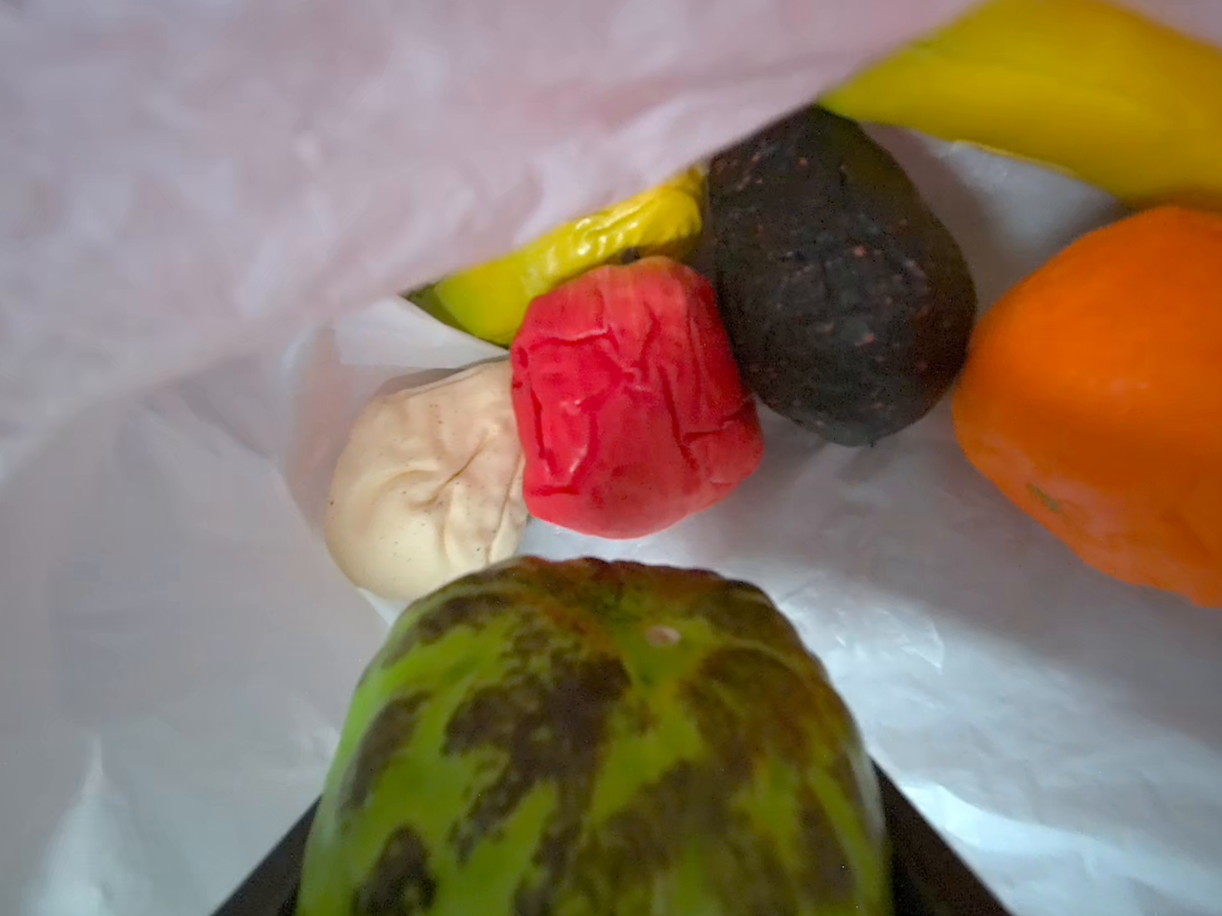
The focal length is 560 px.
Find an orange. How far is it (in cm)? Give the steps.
Position in the image: (1179, 394)
Opposite edges: (1177, 208), (1177, 593)
Apparent size = 593 − 208 = 385 px
Actual size ≈ 6.8 cm
Distance from the camera = focal length × actual size ÷ apparent size = 560 × 6.8 ÷ 385 = 9.9 cm
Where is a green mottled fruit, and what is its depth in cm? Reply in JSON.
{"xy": [602, 788], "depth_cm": 5.6}
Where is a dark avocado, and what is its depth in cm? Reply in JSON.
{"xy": [835, 266], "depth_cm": 12.6}
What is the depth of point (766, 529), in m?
0.179
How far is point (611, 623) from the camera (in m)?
0.072
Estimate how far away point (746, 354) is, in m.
0.144
